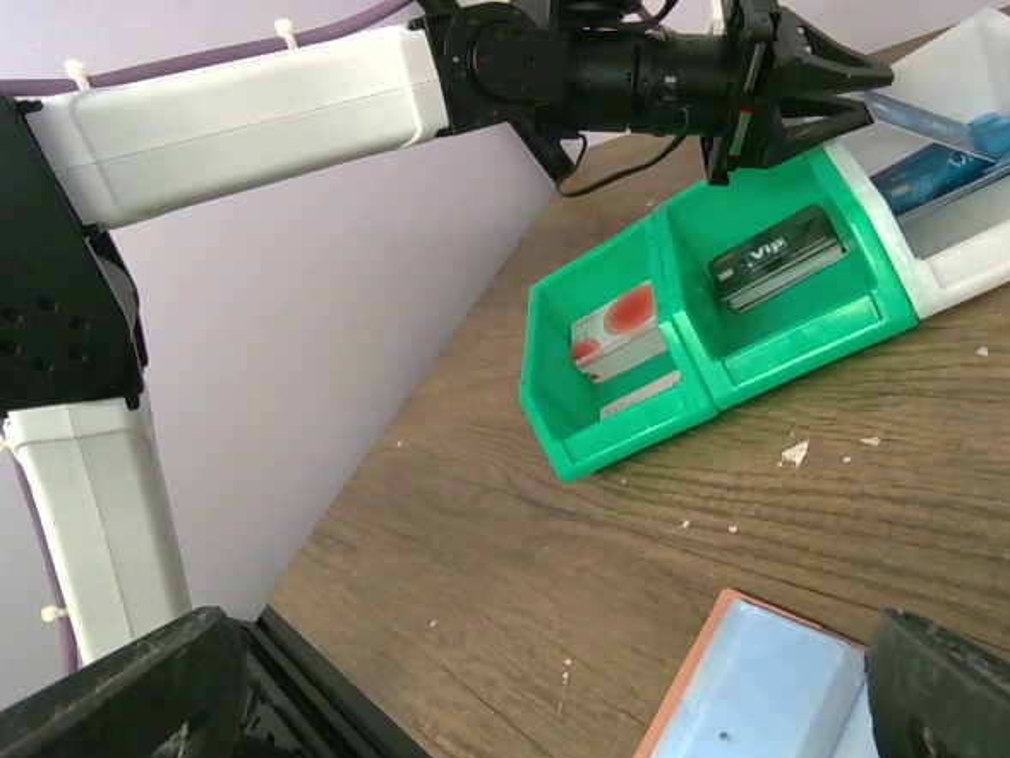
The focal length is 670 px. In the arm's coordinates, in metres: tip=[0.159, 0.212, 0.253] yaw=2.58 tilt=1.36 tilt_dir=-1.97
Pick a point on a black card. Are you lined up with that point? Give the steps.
Black card: at (775, 258)
Where the gripper would land, going straight down: below the picture
Error right in the picture ~ 0.043 m
Error up in the picture ~ 0.391 m
Picture right, in the arm's axes = (cos(yaw), sin(yaw)) = (cos(2.58), sin(2.58)) = (-0.846, 0.533)
Picture up, in the arm's axes = (-sin(yaw), cos(yaw)) = (-0.533, -0.846)
Move = error right * picture right + error up * picture up = 0.043 * (-0.846, 0.533) + 0.391 * (-0.533, -0.846) = (-0.245, -0.308) m
Goal = tip + move = (0.159, 0.212) + (-0.245, -0.308) = (-0.086, -0.096) m
Length of the move = sqrt((-0.245)**2 + (-0.308)**2) = 0.394 m
Lined up (within 0.02 m)? 0.394 >= 0.02, so no
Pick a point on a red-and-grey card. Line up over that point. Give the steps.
Red-and-grey card: at (618, 335)
Where the gripper would land, going straight down: below the picture
Error right in the picture ~ -0.085 m
Error up in the picture ~ 0.389 m
Picture right, in the arm's axes = (cos(yaw), sin(yaw)) = (cos(2.58), sin(2.58)) = (-0.846, 0.533)
Picture up, in the arm's axes = (-sin(yaw), cos(yaw)) = (-0.533, -0.846)
Move = error right * picture right + error up * picture up = -0.085 * (-0.846, 0.533) + 0.389 * (-0.533, -0.846) = (-0.135, -0.374) m
Goal = tip + move = (0.159, 0.212) + (-0.135, -0.374) = (0.024, -0.162) m
Length of the move = sqrt((-0.135)**2 + (-0.374)**2) = 0.398 m
Lined up before moving (within 0.02 m)? 0.398 >= 0.02, so no
